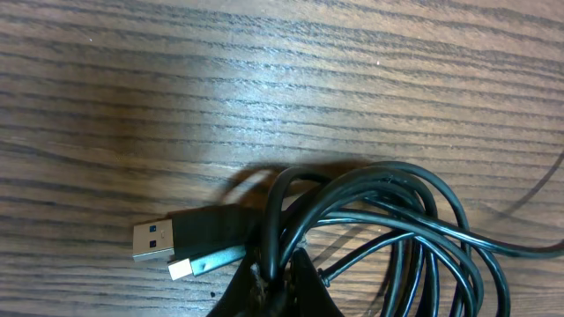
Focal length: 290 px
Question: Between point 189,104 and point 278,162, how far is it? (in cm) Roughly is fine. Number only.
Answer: 4

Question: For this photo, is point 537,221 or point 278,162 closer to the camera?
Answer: point 278,162

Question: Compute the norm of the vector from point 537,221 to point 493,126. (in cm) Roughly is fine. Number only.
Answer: 8

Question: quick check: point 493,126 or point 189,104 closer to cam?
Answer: point 189,104

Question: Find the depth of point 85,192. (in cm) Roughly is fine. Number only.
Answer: 10

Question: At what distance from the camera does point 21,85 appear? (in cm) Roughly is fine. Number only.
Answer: 9

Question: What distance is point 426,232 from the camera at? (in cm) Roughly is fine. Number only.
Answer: 12

